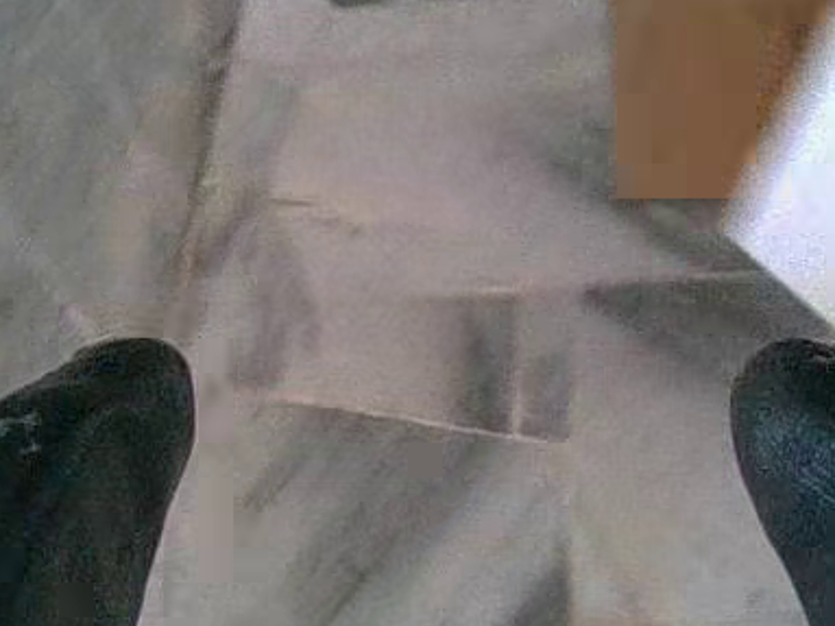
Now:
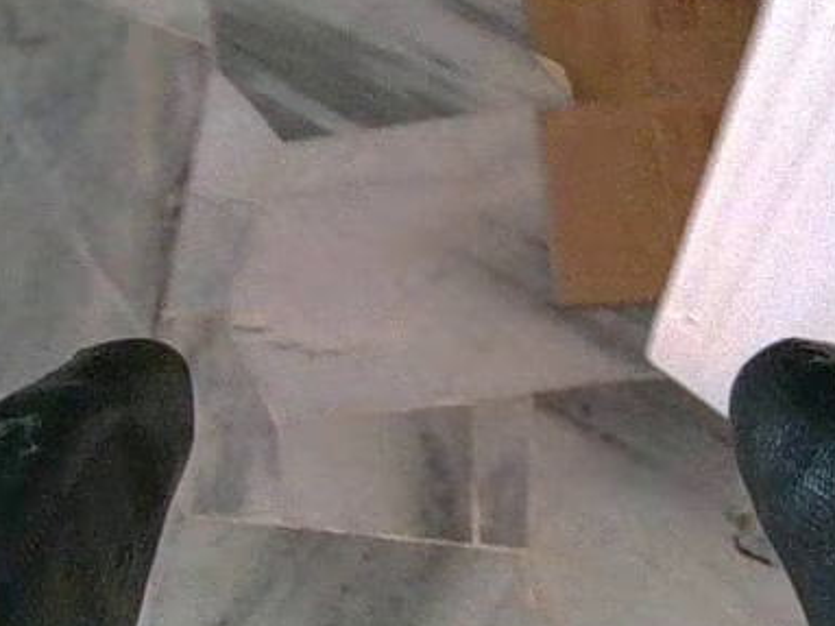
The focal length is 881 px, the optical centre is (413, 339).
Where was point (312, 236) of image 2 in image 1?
[362, 109]
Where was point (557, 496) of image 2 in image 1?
[602, 392]
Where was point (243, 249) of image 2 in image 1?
[288, 119]
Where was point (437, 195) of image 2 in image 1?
[496, 73]
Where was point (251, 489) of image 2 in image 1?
[287, 366]
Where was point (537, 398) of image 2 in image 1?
[588, 291]
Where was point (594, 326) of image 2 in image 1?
[652, 221]
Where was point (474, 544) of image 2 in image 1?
[513, 435]
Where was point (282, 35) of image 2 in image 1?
out of view
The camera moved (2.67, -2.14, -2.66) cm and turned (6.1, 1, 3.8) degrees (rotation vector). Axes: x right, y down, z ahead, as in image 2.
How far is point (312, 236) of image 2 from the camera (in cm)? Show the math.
In image 1: (362, 109)
Lens distortion: small
Corrected for the turn = (362, 109) rotated by (-6.1, -1, -3.8) degrees = (336, 211)
Disparity in y = 211 - 236 = -25 px
Pixels from centre = 211 - 339 = -128 px
Depth = (focal length * move down - pixels from centre * move ahead) / disparity = (881 * (-2.14) - (-128) * (-2.66)) / (-25) = (-1885.34 - 340.48) / (-25) = -2225.82 / (-25) = 89.0 cm
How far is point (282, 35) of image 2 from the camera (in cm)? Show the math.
In image 1: out of view, so can't triangulate
Estimated depth ≈ 99.0 cm
